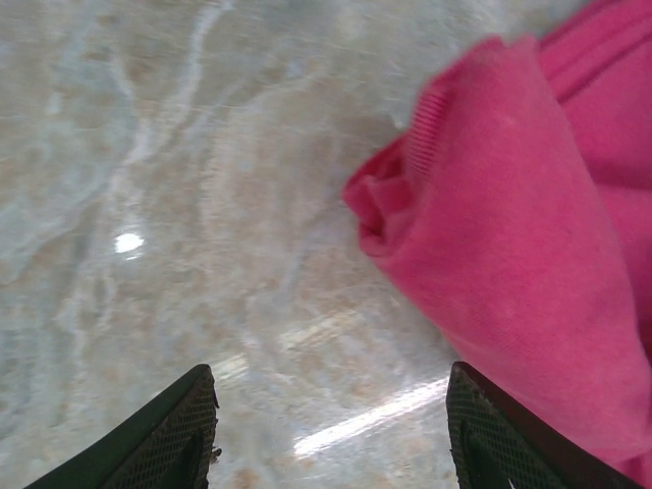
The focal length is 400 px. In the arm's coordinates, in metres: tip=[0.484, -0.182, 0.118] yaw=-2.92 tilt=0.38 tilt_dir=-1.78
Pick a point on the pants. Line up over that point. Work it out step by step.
Pants: pixel (509, 234)
Where the gripper would land: (295, 288)
Error right in the image ≈ 0.051 m
Error up in the image ≈ 0.034 m
Image right, in the arm's axes = (cos(yaw), sin(yaw)) = (cos(-2.92), sin(-2.92)) = (-0.976, -0.220)
Image up, in the arm's axes = (-sin(yaw), cos(yaw)) = (0.220, -0.976)
Move = error right * image right + error up * image up = 0.051 * (-0.976, -0.220) + 0.034 * (0.220, -0.976) = (-0.042, -0.044) m
Goal = tip + move = (0.484, -0.182) + (-0.042, -0.044) = (0.442, -0.226) m
Length of the move = sqrt((-0.042)^2 + (-0.044)^2) = 0.061 m
Lined up to begin with (within 0.02 m)? 0.061 >= 0.02, so no
